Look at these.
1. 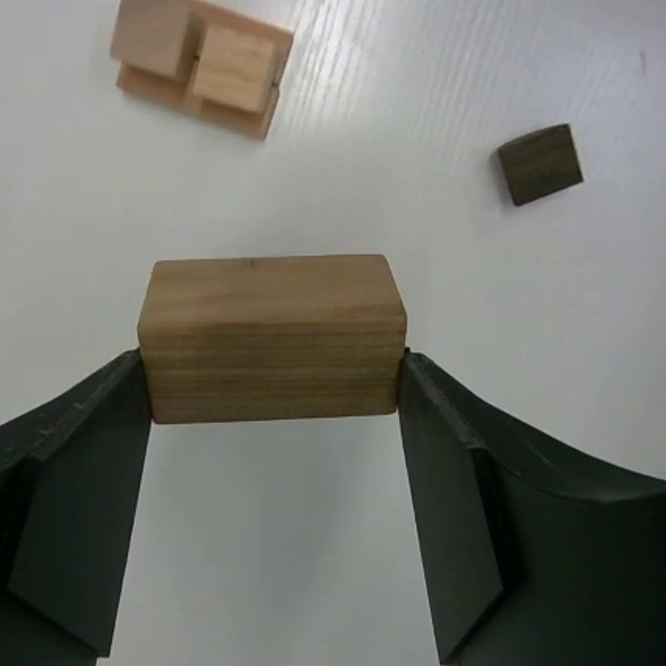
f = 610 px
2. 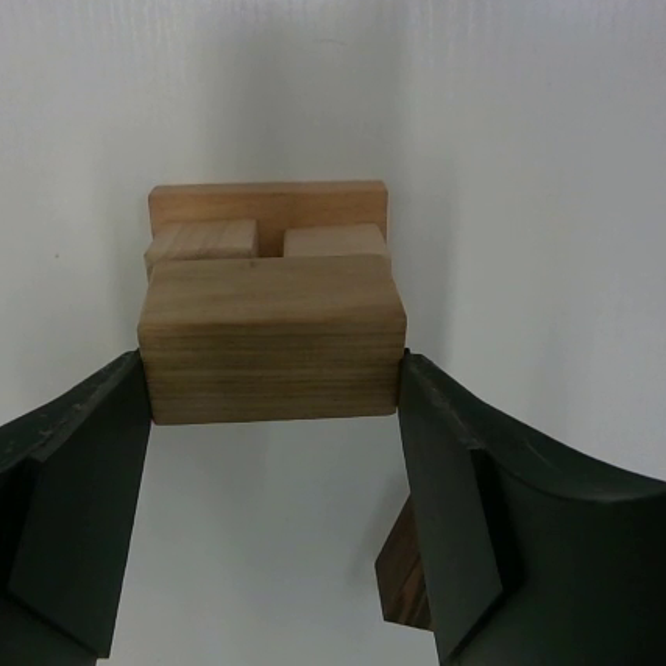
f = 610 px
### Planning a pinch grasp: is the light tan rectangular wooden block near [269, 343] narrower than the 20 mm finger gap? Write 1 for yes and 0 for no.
0

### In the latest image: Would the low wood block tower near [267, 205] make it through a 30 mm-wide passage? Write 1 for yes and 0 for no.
0

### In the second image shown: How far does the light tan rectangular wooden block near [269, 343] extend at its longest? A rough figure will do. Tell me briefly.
Somewhere around 60 mm.

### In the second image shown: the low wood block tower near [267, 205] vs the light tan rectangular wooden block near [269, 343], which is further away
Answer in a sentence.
The low wood block tower lies farther out.

